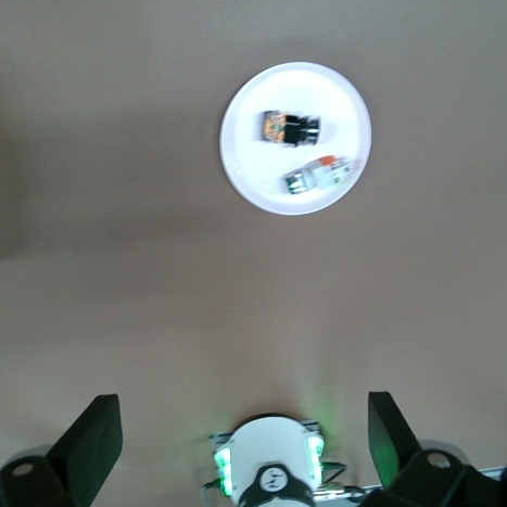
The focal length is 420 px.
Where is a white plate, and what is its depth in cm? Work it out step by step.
Position in the image: (296, 88)
Edge pixels: (295, 63), (295, 214)
Size in the image = 214 - 63 = 151 px
Real size ≈ 18.3 cm
Distance = focal length · real size / size in the image = 420 · 18.3 / 151 = 50.9 cm
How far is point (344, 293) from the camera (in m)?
0.627
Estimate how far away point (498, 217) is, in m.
0.604
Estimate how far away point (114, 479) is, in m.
0.736
